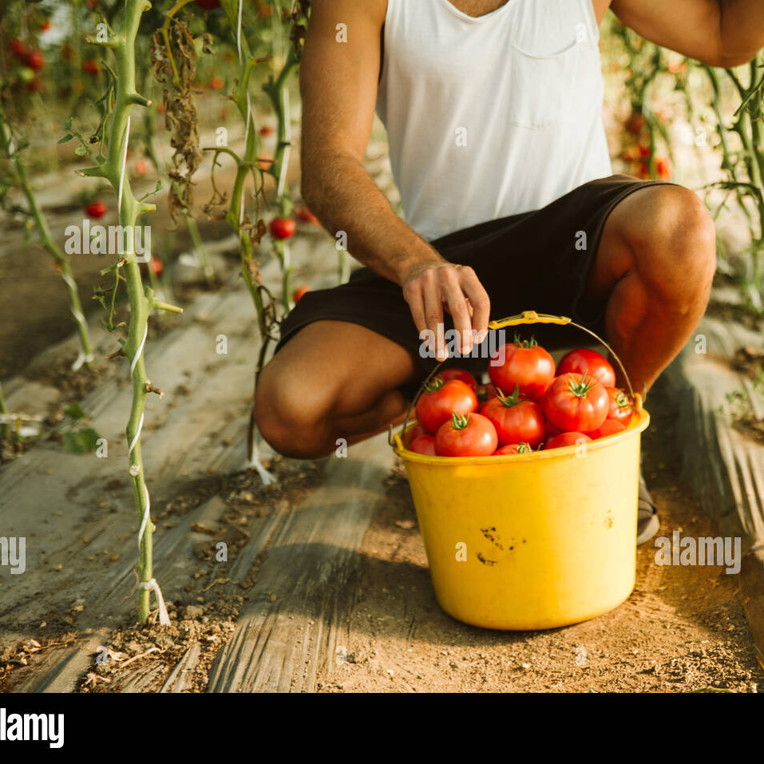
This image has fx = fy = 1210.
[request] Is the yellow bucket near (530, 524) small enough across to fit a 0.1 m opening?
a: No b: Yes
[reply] a
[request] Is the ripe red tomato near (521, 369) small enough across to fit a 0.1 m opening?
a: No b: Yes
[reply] b
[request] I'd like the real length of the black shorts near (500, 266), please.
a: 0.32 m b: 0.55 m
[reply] b
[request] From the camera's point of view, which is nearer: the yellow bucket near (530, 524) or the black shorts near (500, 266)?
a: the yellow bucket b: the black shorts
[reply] a
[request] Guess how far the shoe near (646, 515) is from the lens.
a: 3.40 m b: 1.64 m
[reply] b
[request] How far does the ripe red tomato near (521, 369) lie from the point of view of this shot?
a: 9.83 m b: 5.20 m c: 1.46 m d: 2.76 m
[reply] c
